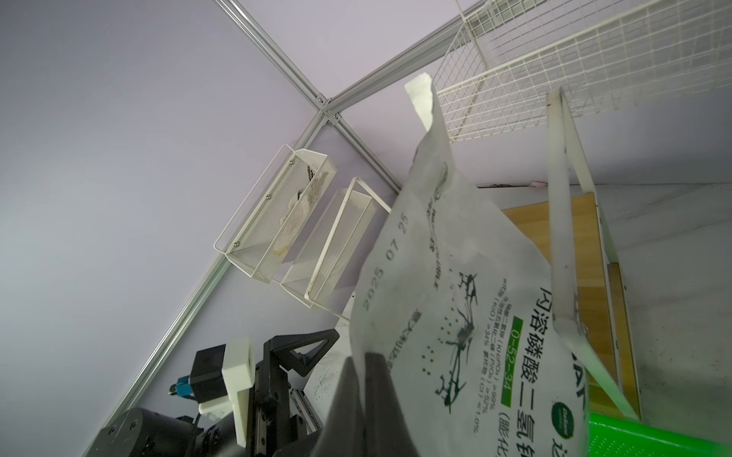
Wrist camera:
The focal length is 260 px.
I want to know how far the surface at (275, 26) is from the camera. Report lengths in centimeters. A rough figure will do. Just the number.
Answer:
63
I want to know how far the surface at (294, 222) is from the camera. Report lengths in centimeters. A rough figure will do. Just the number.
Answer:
64
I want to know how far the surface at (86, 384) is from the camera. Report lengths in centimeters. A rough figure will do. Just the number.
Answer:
56
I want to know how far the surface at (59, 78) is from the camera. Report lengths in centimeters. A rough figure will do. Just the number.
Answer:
50
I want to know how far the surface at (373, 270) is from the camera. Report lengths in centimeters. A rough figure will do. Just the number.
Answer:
9
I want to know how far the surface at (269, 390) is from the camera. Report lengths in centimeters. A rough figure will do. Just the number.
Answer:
27
